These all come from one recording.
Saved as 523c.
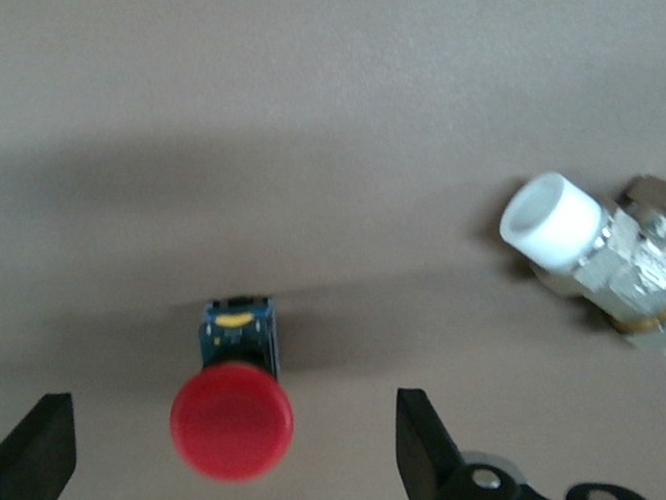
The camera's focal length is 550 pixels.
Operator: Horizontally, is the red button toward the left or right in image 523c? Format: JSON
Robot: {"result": "left"}
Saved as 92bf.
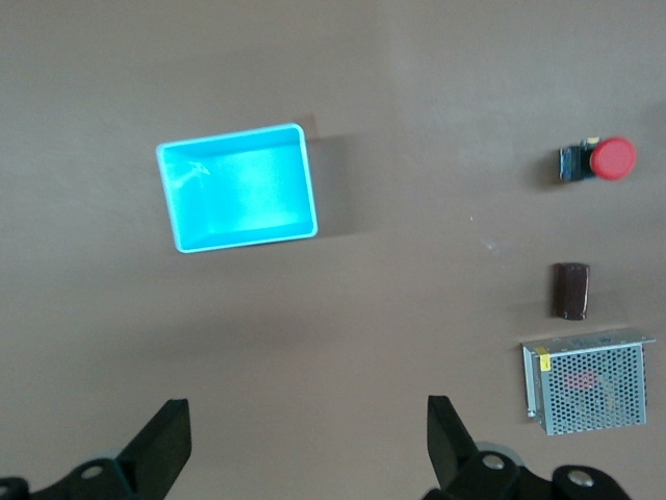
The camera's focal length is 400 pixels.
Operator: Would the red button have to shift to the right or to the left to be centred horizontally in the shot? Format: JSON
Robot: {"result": "left"}
